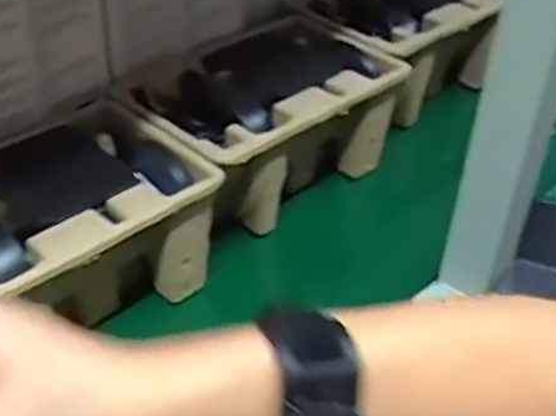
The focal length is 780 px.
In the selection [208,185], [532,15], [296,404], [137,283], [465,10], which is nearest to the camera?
[296,404]

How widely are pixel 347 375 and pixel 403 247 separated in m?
0.581

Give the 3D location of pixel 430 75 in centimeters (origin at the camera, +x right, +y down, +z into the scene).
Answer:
(15.1, -13.2, 78.1)

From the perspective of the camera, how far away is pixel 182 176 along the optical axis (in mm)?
550

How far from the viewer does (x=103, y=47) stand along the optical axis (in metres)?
0.630

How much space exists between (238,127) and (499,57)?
192 mm

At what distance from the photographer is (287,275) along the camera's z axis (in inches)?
27.42

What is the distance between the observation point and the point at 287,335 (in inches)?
11.86

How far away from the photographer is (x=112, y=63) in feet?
2.126

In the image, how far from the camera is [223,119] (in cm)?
61.1

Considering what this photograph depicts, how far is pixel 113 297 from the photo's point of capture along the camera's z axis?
56.3 cm

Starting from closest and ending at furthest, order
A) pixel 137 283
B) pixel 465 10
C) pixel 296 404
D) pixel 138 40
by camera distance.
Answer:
pixel 296 404, pixel 137 283, pixel 138 40, pixel 465 10

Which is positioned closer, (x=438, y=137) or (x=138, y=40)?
(x=138, y=40)

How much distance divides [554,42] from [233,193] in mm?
266

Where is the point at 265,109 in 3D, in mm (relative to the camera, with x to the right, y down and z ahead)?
(-10, -78, 621)

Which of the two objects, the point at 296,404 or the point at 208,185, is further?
the point at 208,185

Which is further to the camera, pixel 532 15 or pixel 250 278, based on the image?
pixel 250 278

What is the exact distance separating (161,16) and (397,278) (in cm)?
39.2

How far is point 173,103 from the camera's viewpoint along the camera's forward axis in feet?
2.089

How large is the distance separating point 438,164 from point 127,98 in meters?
0.376

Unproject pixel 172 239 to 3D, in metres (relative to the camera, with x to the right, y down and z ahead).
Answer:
(-0.077, 0.023, 0.564)

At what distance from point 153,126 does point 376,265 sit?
0.363 metres

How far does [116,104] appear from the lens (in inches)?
23.96
